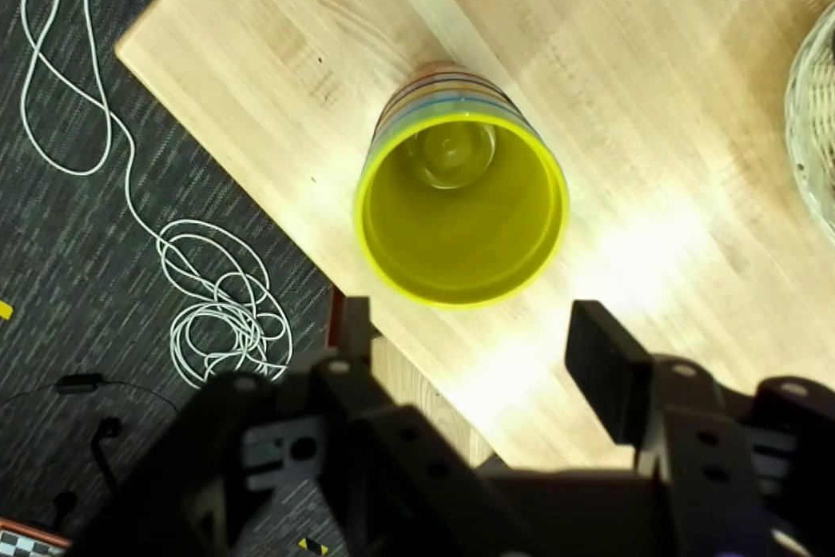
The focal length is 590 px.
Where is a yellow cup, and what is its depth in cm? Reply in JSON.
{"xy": [461, 208], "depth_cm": 34.8}
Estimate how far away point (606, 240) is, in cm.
51.4
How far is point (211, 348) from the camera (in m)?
1.80
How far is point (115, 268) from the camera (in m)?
1.71
